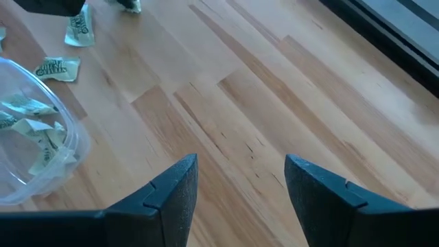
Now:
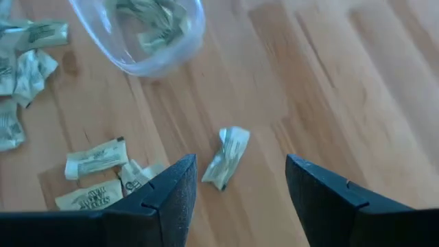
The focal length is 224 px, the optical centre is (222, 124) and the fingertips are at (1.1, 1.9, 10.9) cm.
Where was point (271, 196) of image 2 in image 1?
out of view
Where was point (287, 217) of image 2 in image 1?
out of view
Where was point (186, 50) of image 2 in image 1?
[76, 156]
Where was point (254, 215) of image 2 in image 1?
out of view
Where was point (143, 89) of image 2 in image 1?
[38, 206]
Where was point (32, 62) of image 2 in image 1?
out of view
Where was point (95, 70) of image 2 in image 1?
out of view
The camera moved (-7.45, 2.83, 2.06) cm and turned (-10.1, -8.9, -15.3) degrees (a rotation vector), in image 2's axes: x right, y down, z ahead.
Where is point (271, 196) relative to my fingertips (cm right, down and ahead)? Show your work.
Match in image 1: out of view, so can't triangulate
Estimated depth ≈ 20.6 cm
Right of the camera = (x - centre x) * depth / focal length = (271 - 222) * 20.6 / 224 = 4.5 cm
Down from the camera = (y - centre y) * depth / focal length = (196 - 124) * 20.6 / 224 = 6.6 cm
From the fingertips = (right, down, depth) - fingertips = (4.5, 6.6, 20.6) - (1.1, 1.9, 10.9) = (3.4, 4.7, 9.7) cm
Is that point where the fingertips would close? no
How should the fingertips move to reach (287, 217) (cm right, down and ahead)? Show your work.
Match in image 1: out of view, so can't triangulate
Estimated depth ≈ 20.2 cm
Right of the camera = (x - centre x) * depth / focal length = (287 - 222) * 20.2 / 224 = 5.9 cm
Down from the camera = (y - centre y) * depth / focal length = (217 - 124) * 20.2 / 224 = 8.4 cm
From the fingertips = (right, down, depth) - fingertips = (5.9, 8.4, 20.2) - (1.1, 1.9, 10.9) = (4.8, 6.5, 9.3) cm
Is that point where the fingertips would close? no
